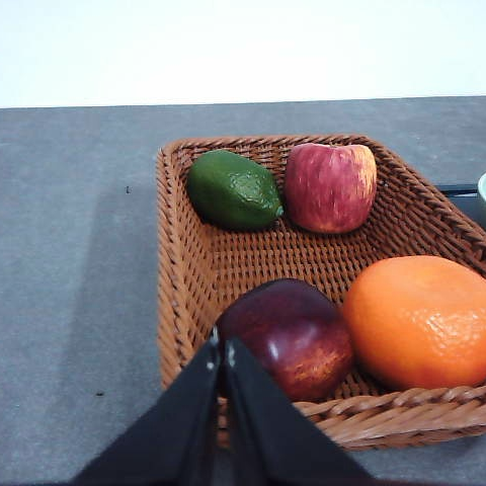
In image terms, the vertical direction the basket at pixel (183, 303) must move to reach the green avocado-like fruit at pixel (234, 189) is up.
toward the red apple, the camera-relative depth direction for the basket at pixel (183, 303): farther
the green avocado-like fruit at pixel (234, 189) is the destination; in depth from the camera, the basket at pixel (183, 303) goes farther
